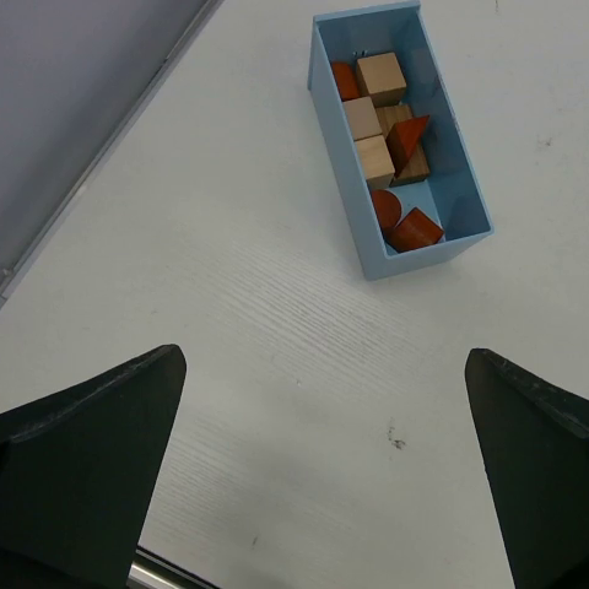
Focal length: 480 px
how far r the fingers from the tan cube at (x=378, y=73)
[metres] Number only.
0.283
Advance the TCP 0.19 m along its approach direction: would it remain short of the light-blue box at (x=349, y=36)?
Yes
Gripper pointing at the light-blue box with under 0.03 m of offset from its axis?
Yes
